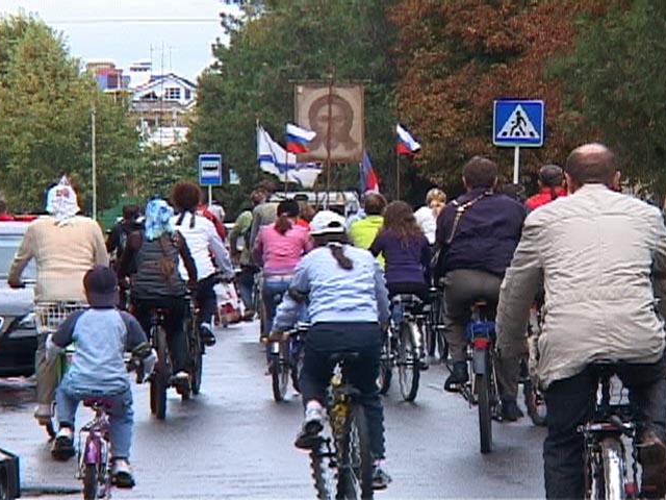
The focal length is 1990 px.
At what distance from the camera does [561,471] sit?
8.46m

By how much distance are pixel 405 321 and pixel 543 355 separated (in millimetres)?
9499

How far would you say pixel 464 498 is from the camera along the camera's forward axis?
1196cm

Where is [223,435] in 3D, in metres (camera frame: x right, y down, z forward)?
(-0.86, 1.45, 15.56)

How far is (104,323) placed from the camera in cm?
1163

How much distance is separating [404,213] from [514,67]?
33774 millimetres

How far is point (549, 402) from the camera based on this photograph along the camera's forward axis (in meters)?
8.45

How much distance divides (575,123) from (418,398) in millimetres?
11757

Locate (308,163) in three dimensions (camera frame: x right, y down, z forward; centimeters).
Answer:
(-53, -190, 4354)

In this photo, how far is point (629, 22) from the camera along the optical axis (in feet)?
78.3

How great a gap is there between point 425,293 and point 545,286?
982 centimetres

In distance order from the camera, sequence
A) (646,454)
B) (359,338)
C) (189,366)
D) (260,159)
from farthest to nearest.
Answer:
(260,159), (189,366), (359,338), (646,454)

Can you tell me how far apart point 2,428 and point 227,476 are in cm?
382

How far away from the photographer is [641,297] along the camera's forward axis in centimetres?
830

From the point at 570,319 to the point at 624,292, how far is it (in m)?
0.25

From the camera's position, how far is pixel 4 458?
7004mm

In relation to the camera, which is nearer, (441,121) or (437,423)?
(437,423)

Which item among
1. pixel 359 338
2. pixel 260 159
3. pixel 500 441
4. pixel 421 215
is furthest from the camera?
pixel 260 159

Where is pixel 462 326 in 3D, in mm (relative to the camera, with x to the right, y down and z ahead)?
(957, 565, 14713)

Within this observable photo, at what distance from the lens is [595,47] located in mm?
24791

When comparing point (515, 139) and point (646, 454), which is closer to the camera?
point (646, 454)

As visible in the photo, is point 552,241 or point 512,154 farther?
point 512,154

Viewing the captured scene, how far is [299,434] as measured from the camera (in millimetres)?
11259
